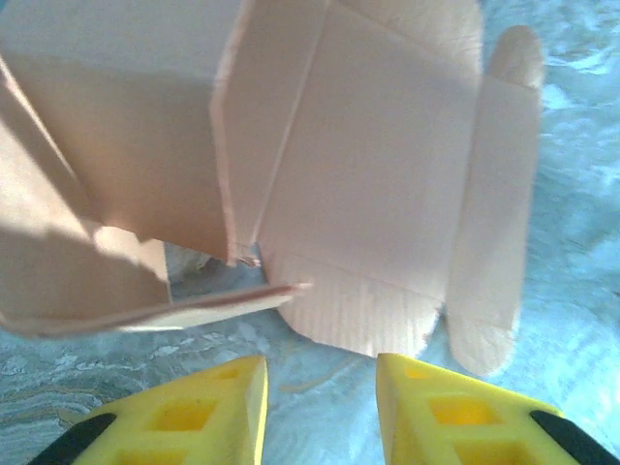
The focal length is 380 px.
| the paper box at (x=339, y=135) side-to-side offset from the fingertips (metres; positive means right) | +0.010 |
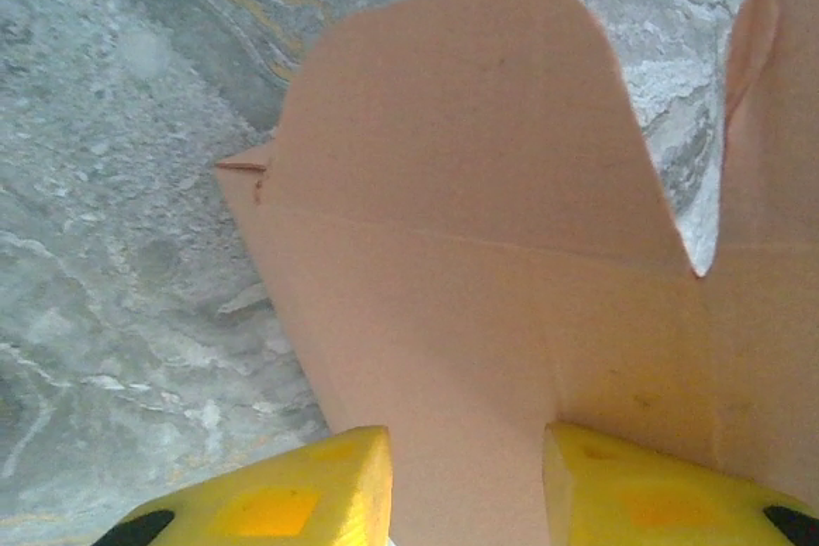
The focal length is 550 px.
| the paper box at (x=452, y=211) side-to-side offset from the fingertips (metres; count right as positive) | -0.002 |
